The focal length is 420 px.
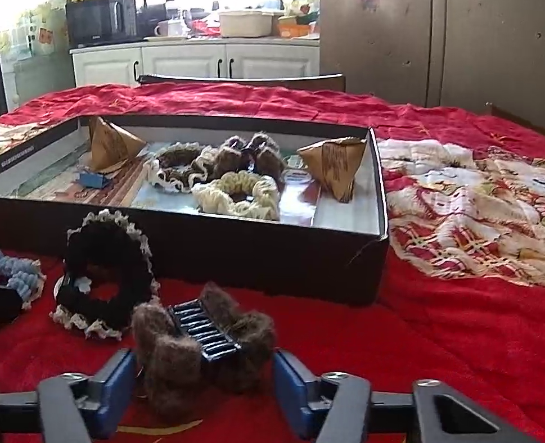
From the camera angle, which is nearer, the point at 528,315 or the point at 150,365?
the point at 150,365

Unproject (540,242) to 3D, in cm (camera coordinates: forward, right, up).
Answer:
(28.4, 21.5, -1.1)

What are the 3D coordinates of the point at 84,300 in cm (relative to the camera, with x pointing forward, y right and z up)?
(19.5, -9.5, -4.0)

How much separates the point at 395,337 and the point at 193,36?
2013 mm

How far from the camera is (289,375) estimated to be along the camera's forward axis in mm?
108

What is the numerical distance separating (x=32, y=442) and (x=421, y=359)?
0.550 feet

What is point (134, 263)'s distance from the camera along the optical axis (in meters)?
0.209

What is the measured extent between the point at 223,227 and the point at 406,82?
4.488 feet

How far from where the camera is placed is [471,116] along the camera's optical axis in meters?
0.611

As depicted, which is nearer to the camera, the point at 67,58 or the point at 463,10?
the point at 463,10

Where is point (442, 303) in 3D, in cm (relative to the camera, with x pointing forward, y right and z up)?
(21.6, 9.5, -4.3)

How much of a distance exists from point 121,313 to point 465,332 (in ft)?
0.576

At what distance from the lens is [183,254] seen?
22.1 cm

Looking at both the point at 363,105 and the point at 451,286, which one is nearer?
the point at 451,286

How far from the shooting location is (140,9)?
1.876 meters

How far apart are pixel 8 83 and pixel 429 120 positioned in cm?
200.7

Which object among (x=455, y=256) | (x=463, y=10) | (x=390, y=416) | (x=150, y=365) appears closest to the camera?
(x=390, y=416)

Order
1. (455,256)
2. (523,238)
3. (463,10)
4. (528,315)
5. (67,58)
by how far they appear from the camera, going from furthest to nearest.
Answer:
(67,58)
(463,10)
(523,238)
(455,256)
(528,315)

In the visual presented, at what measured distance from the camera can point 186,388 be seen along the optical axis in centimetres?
14.7

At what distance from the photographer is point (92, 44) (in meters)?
1.985

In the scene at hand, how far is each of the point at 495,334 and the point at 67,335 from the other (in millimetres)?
220

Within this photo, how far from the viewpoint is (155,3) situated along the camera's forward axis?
1992 millimetres

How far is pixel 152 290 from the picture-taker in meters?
0.206
